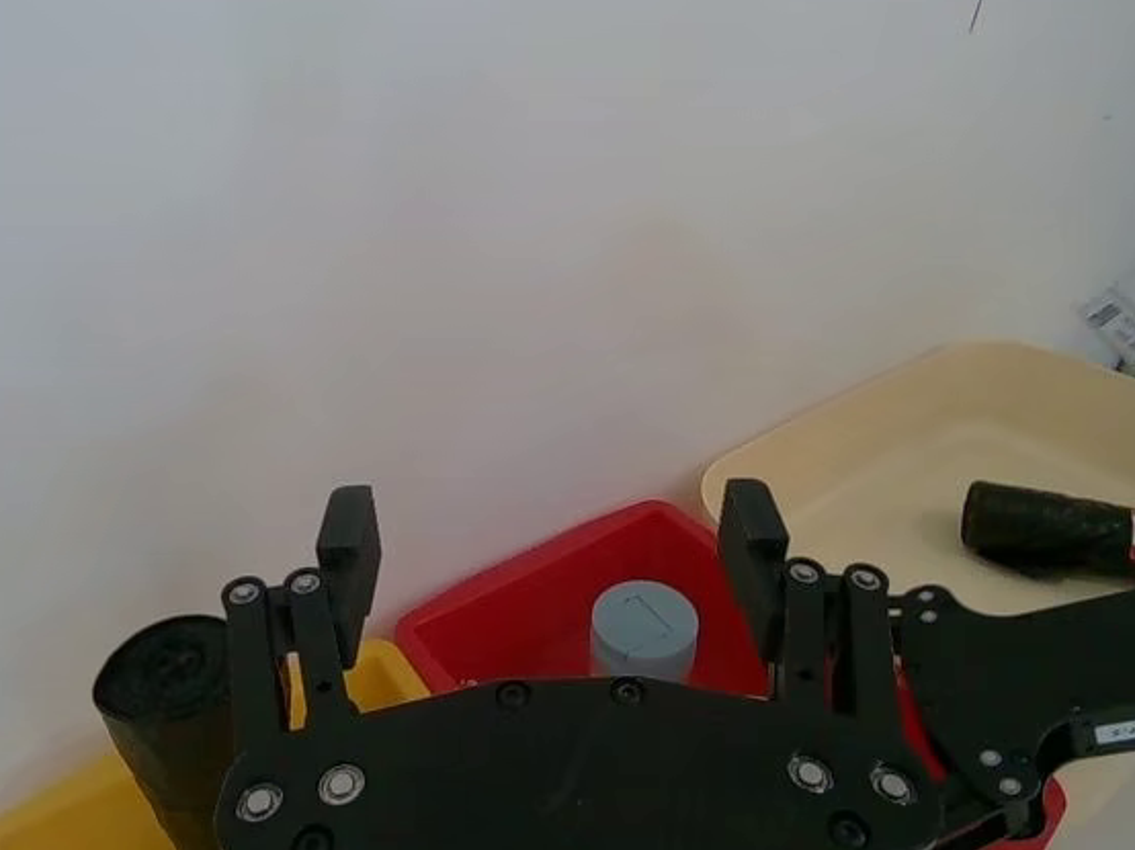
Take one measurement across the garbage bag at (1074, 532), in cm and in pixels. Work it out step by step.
Physical size ≈ 4.8 cm
Edge pixels: (1068, 574), (1081, 497)
Apparent size = √((1081 − 1068)² + (574 − 497)²) = 78 px
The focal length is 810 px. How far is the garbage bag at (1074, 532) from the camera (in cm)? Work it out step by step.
Distance = focal length × physical size ÷ apparent size = 810 × 4.8 ÷ 78 = 49.8 cm
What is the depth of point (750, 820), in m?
0.10
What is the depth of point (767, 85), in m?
0.40
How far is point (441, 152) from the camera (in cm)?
32.1
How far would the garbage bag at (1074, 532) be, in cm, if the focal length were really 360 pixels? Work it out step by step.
Distance = focal length × physical size ÷ apparent size = 360 × 4.8 ÷ 78 = 22.2 cm
